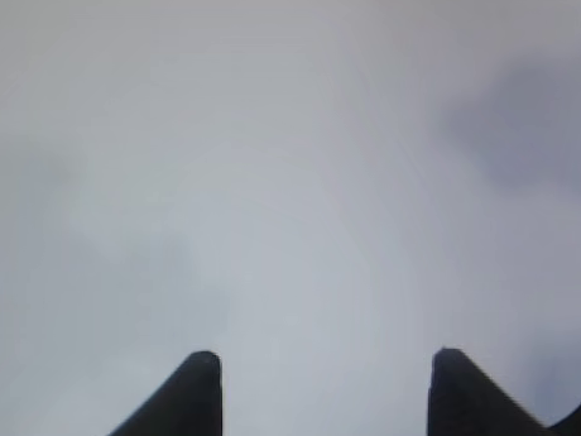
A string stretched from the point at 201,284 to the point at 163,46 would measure 0.15 metres.
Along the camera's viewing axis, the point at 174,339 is 0.36 metres out.
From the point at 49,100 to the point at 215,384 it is 0.33 metres.
